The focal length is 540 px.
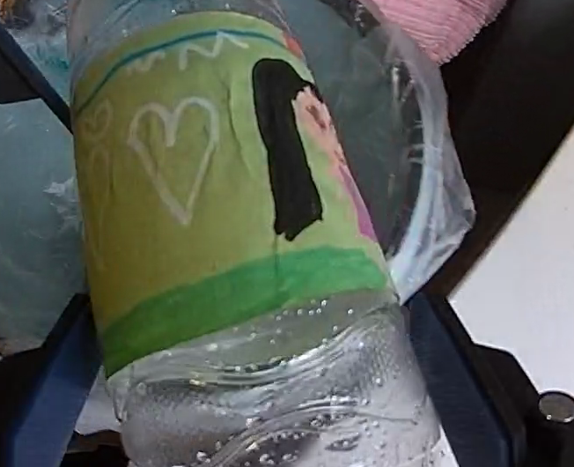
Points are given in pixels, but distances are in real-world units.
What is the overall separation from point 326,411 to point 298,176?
4.1cm

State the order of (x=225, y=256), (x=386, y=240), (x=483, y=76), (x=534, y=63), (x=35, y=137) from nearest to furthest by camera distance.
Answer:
(x=225, y=256) → (x=386, y=240) → (x=35, y=137) → (x=534, y=63) → (x=483, y=76)

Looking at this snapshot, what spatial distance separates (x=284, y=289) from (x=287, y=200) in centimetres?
1.6

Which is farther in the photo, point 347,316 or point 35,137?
point 35,137

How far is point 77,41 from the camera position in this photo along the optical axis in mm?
122

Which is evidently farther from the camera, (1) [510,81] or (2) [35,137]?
(1) [510,81]

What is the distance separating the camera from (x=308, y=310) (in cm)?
8.4

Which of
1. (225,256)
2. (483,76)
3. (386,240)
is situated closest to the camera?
(225,256)

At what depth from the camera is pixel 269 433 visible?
7.9 centimetres

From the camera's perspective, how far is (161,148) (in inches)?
3.79

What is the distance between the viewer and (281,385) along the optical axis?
0.08 meters

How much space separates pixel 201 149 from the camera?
0.10m

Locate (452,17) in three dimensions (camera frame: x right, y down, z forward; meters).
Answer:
(0.168, -0.210, 0.487)

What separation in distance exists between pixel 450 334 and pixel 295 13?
9.31 inches

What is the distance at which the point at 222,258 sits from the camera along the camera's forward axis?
87 millimetres

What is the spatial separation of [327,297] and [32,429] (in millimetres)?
54

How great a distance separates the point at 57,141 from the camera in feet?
1.06

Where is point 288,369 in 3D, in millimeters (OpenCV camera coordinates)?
(0, 21, 81)

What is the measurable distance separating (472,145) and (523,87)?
17.6 cm

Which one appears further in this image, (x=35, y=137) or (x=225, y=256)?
(x=35, y=137)

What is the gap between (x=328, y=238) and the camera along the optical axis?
0.09 meters

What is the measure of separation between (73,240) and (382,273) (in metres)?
0.29

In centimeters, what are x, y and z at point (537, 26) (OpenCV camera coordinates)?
(28.2, -22.0, 51.9)
